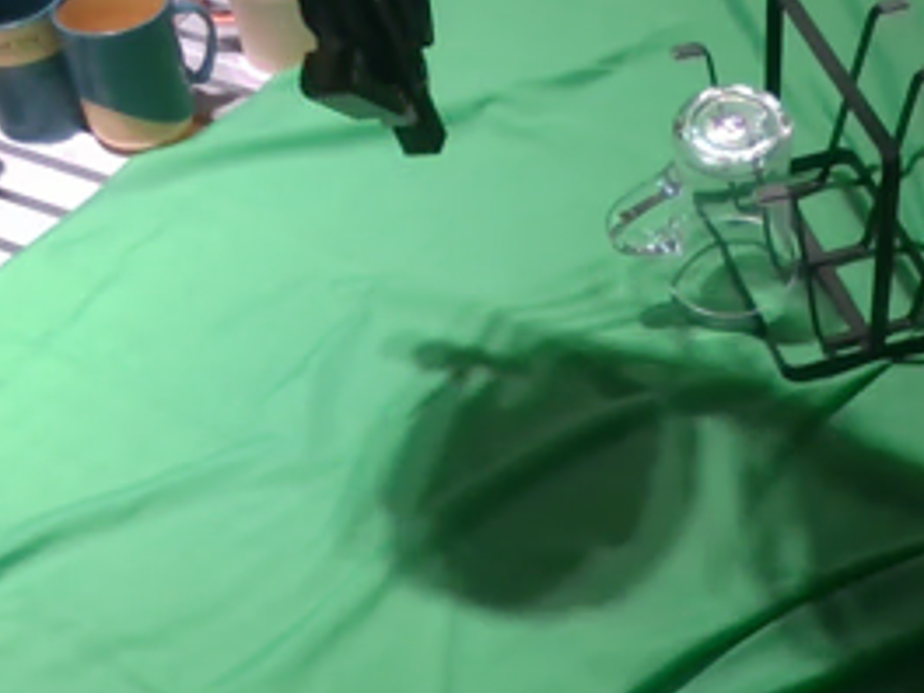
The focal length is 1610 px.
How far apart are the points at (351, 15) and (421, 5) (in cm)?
7.4
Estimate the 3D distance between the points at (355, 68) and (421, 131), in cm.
7.9
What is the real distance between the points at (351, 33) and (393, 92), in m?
0.042
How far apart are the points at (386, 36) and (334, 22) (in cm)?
3.5
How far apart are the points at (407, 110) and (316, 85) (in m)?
0.073
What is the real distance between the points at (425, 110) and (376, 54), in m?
0.045
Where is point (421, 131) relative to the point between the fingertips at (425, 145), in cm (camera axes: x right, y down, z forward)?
0.1, -0.3, -2.1
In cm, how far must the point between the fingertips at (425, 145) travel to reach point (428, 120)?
2.3
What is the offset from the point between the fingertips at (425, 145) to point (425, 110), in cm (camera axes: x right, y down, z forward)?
0.3, -1.3, -2.5
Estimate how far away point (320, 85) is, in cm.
74.8
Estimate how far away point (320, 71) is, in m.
0.745
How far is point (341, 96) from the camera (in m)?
0.767
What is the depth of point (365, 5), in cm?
76.0
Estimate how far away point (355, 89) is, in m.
0.753
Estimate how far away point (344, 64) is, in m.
0.744
